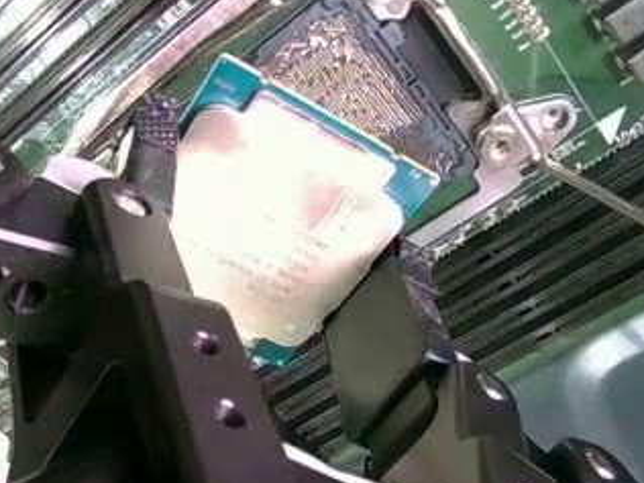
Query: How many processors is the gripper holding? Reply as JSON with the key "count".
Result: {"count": 1}
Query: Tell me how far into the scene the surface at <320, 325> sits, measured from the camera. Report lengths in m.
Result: 0.164
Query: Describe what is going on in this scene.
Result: Two black gripper fingers hold a processor with a shiny metal lid just beside a socket on a green board. Rows of dark slots run along the board, and a bent metal lever sits near the socket. Bright light washes out part of the metal lid.
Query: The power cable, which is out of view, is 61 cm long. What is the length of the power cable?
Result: 61 cm
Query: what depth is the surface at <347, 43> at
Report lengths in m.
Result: 0.167
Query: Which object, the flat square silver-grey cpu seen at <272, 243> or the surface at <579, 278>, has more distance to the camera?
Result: surface at <579, 278>
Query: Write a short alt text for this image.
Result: A black robotic gripper holds a computer processor near an open socket on a green circuit board.
